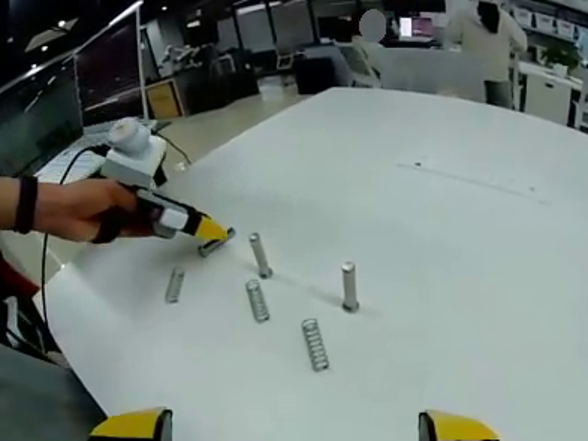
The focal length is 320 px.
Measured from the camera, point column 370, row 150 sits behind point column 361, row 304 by 31.1 cm.
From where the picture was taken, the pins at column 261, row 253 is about 34.7 cm away.
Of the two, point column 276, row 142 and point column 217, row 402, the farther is point column 276, row 142.
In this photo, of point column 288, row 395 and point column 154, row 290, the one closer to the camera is point column 288, row 395.
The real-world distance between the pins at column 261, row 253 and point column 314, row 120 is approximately 59.3 cm.
